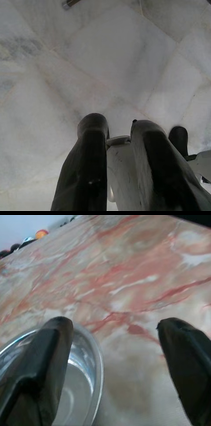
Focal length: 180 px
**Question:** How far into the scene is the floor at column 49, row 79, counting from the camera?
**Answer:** That's 614 millimeters.

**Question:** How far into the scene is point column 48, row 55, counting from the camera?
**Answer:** That's 614 millimeters.

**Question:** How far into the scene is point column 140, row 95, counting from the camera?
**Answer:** That's 647 millimeters.

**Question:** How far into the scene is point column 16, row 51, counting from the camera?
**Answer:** That's 604 millimeters.

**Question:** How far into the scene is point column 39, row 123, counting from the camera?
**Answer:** That's 611 millimeters.

